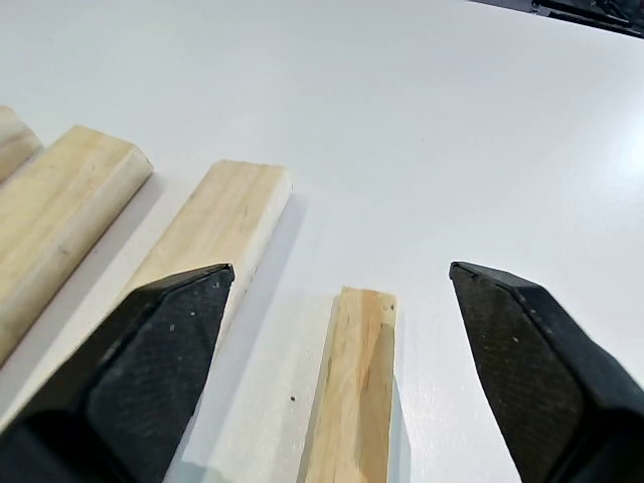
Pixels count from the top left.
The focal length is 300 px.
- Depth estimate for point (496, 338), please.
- 7.4 centimeters
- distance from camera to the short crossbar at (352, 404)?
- 10.9 centimeters
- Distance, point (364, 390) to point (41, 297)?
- 14.1 centimeters
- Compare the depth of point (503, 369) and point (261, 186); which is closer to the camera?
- point (503, 369)
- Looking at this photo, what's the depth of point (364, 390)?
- 11.2 centimeters
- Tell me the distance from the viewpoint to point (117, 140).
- 17.1 centimeters
